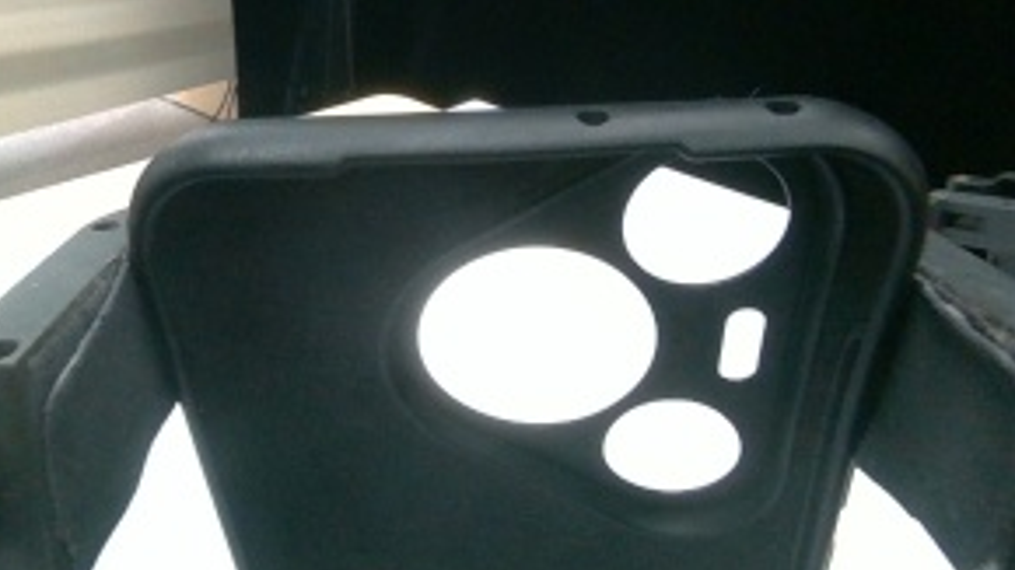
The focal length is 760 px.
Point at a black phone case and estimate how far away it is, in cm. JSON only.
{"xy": [404, 501], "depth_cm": 9.0}
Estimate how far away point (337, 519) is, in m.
0.092
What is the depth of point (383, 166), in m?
0.075
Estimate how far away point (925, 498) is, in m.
0.075
